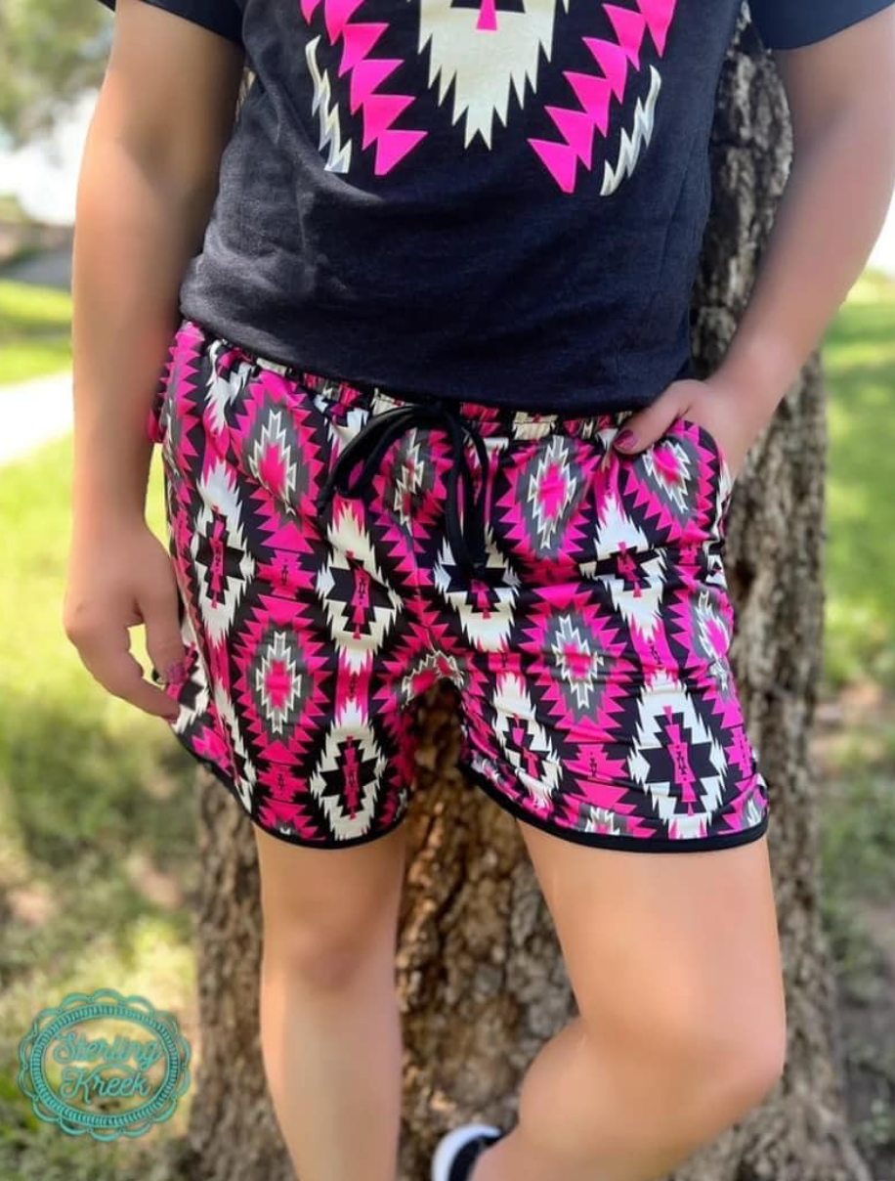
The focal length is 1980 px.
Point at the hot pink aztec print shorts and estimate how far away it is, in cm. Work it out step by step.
Location: (454, 595)
Opposite edges: (166, 492), (752, 747)
Size in pixels = √((752 - 166)² + (747 - 492)²) = 639 px
True size ≈ 43.0 cm
Distance = focal length · true size / size in pixels = 1980 · 43.0 / 639 = 133.2 cm
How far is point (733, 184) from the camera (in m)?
1.56
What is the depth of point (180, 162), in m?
1.43
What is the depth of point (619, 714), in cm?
130.7
